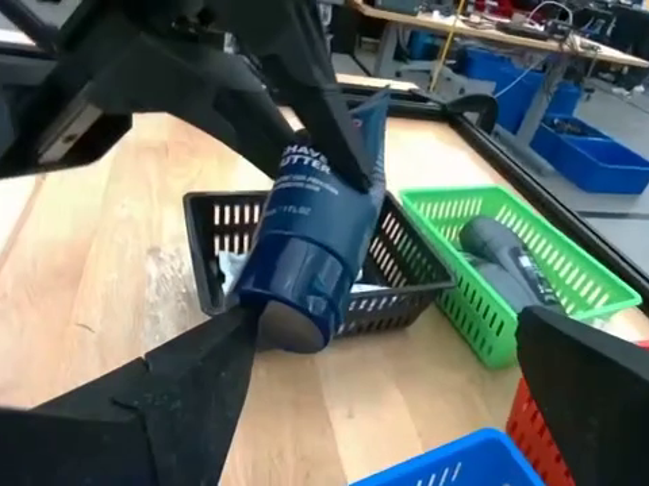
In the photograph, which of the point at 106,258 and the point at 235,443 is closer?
the point at 235,443

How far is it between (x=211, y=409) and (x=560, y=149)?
10.982 feet

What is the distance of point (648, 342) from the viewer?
252mm

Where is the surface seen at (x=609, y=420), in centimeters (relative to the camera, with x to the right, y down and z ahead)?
(4.7, 2.9, 7.0)

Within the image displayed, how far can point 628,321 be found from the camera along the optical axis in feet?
1.16

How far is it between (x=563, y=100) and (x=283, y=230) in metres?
3.62

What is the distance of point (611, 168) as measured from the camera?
2.71 metres

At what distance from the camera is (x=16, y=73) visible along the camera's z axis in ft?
0.47

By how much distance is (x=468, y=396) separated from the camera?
0.27 m

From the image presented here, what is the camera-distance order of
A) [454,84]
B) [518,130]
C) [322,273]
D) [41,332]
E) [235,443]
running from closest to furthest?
[322,273]
[235,443]
[41,332]
[518,130]
[454,84]

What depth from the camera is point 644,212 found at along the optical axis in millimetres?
2655

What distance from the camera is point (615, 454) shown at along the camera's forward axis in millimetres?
68

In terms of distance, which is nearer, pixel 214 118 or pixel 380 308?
pixel 214 118

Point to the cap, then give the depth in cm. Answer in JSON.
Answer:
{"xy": [291, 289], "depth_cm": 10.8}

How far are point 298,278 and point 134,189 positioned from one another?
32.0cm

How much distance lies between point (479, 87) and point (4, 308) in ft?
12.71

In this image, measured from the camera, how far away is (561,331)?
8.2cm

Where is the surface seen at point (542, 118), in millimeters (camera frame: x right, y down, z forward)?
(1606, -919, 3138)
